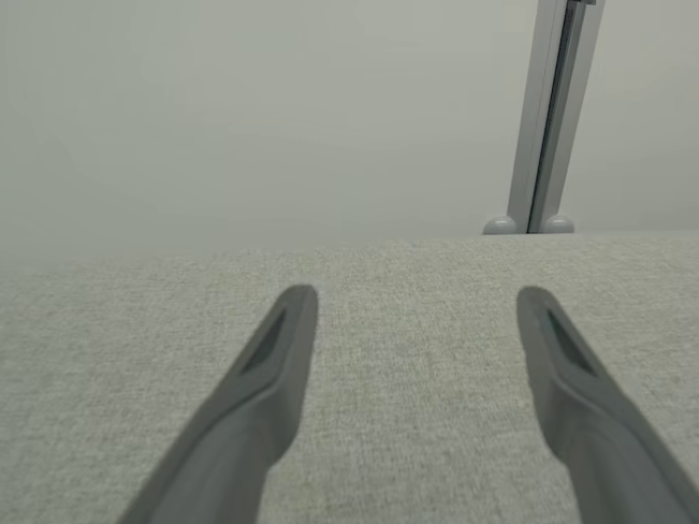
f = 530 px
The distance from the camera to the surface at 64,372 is 20.1 centimeters.
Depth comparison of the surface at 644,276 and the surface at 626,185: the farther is the surface at 626,185.
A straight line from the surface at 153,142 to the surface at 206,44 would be 11.2 centimeters long.
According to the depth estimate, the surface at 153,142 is 55.3 centimeters from the camera.
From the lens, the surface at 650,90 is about 53.1 centimeters away.
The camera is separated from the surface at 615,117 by 54.8 centimeters.
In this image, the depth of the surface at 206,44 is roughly 50.8 centimeters.
